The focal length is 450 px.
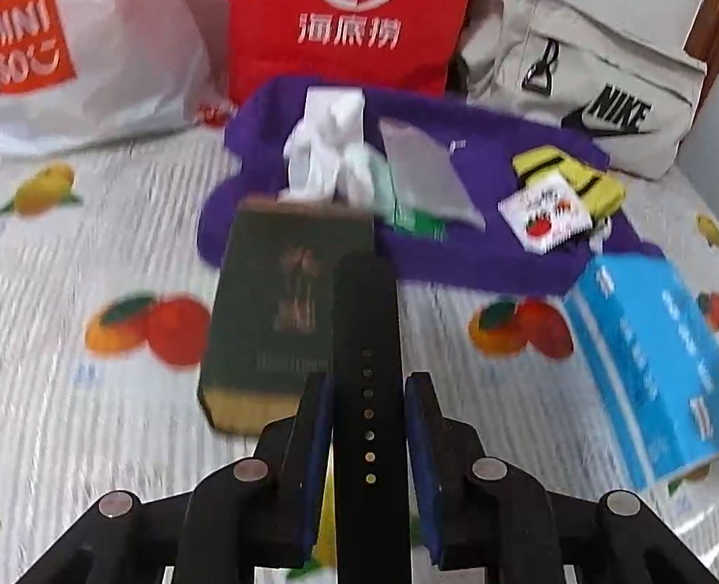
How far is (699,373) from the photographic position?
215 millimetres

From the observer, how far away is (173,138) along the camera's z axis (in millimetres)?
362

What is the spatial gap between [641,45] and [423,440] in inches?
20.91

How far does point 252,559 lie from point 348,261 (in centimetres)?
10.6

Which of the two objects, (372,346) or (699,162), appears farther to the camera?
(699,162)

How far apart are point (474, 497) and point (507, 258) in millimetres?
232

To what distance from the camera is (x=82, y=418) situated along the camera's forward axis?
20.5 cm

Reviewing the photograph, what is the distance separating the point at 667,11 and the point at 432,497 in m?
0.780

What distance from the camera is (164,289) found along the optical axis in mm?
266

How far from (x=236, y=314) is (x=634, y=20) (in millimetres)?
697

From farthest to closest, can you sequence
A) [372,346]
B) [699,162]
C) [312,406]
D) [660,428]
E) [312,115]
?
[699,162]
[312,115]
[660,428]
[372,346]
[312,406]

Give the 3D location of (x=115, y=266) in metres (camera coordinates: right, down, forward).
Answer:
(-0.166, -0.016, 0.269)

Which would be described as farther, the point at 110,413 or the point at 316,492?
the point at 110,413

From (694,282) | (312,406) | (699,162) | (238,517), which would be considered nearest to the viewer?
(238,517)

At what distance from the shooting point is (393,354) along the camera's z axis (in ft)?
0.431

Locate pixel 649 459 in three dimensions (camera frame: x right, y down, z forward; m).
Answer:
(0.174, 0.104, 0.213)

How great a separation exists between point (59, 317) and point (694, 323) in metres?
0.423

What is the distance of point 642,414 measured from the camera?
0.223 metres

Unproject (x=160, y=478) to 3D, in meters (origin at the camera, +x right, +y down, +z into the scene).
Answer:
(-0.101, 0.096, 0.197)

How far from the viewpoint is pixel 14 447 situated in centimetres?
18.2

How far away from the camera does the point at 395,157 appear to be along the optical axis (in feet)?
1.075

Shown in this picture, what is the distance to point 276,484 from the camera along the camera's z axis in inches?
3.11
